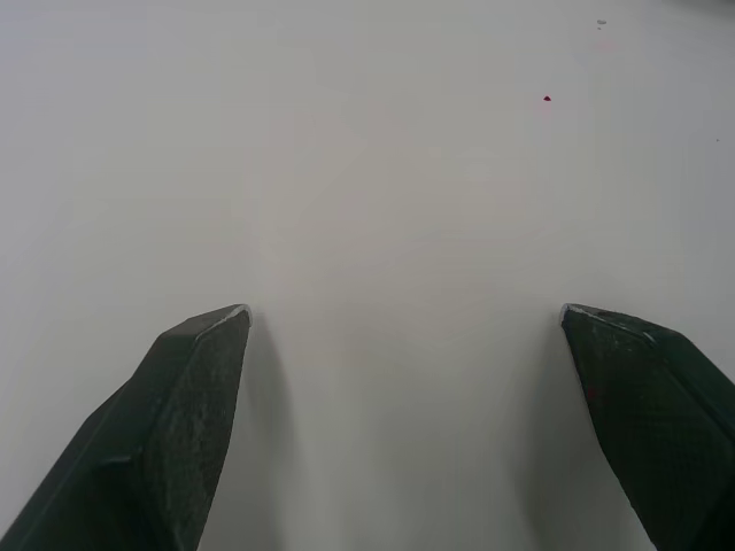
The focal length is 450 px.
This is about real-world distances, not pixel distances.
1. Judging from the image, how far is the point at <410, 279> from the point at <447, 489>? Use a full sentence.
The segment joining the point at <410, 279> and the point at <447, 489> has a length of 45mm.
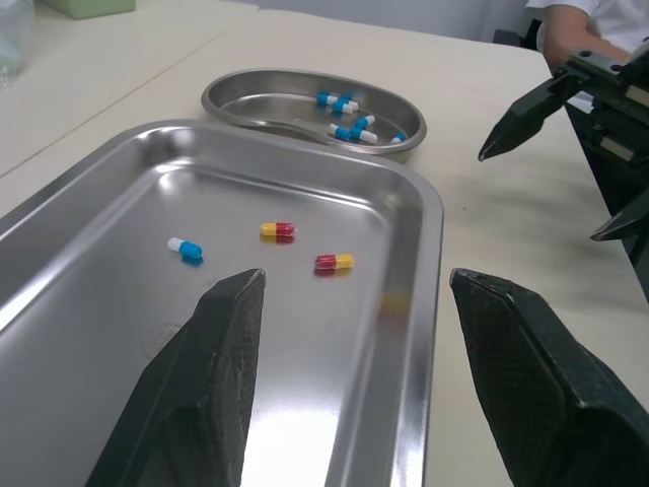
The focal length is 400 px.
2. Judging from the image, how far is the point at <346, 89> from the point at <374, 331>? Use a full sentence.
The segment joining the point at <346, 89> and the point at <374, 331> has a length of 250mm.
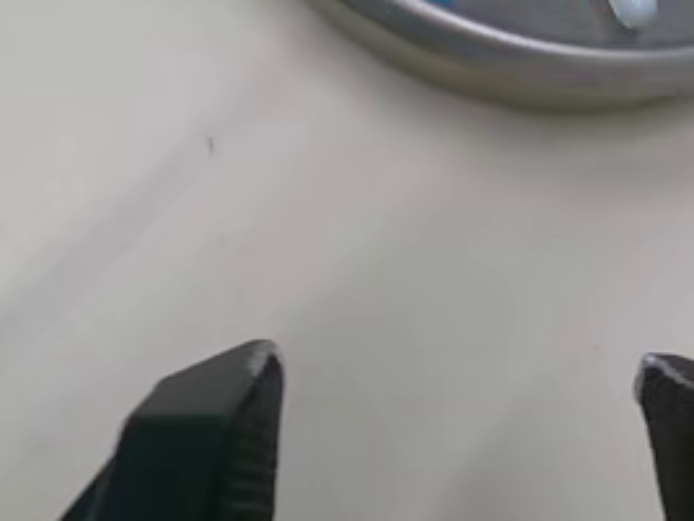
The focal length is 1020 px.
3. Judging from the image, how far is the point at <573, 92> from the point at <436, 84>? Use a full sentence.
The segment joining the point at <573, 92> and the point at <436, 84> has a length of 25mm.
